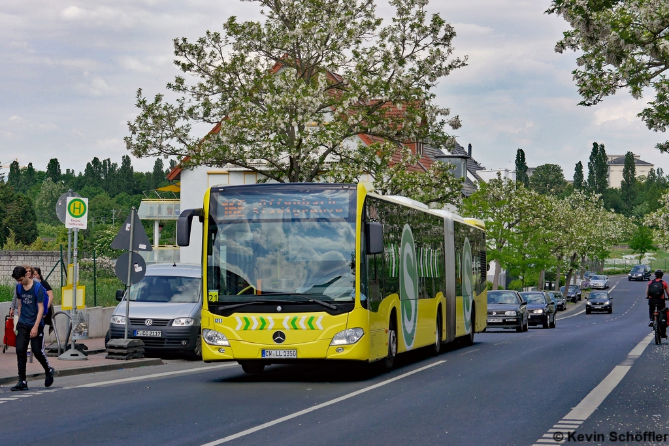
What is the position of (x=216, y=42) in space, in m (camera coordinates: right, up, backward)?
(-3.52, 5.38, -28.25)

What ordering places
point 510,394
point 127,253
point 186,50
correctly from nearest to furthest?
point 510,394, point 127,253, point 186,50

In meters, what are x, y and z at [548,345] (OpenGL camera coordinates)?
(5.28, -3.03, -23.38)

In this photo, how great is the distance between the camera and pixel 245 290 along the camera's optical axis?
1405 centimetres

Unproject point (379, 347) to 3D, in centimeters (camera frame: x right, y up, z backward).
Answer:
(70, -194, -1472)

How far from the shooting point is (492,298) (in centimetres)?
3594

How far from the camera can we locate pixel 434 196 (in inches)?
1270

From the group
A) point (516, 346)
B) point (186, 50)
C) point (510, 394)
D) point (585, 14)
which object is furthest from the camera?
point (186, 50)

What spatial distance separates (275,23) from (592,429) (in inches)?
827

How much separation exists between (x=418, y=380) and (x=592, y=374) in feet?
9.65

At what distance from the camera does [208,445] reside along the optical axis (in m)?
8.30

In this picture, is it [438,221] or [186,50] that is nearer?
[438,221]

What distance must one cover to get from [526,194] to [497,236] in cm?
380

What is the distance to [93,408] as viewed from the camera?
1112 centimetres

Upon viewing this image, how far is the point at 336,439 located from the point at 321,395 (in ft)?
12.4

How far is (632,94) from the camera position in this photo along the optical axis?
15664mm

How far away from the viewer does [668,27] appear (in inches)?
563

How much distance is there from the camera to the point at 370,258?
47.4 ft

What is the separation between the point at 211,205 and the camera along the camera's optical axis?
14461 mm

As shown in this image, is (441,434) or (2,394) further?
(2,394)

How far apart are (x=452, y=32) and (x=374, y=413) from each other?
60.6ft

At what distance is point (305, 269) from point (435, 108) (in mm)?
14726

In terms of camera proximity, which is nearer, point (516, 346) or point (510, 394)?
point (510, 394)
